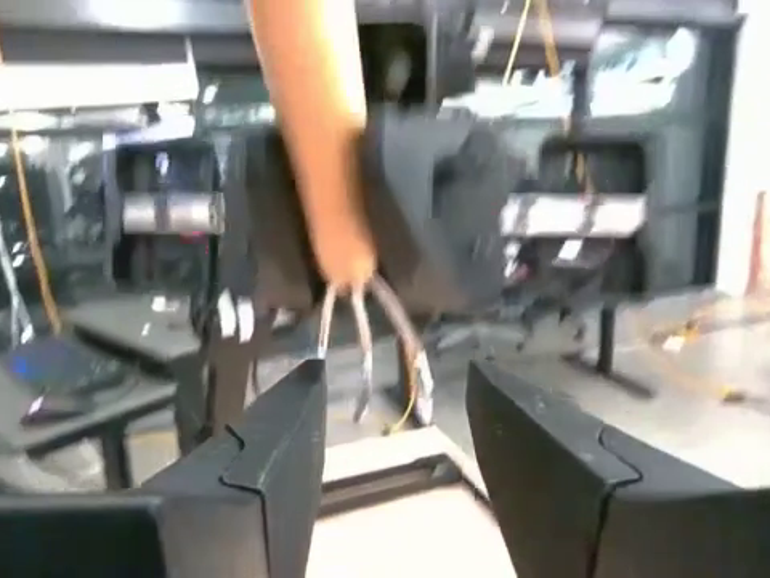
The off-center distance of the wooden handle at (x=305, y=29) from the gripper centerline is 0.019 m left.
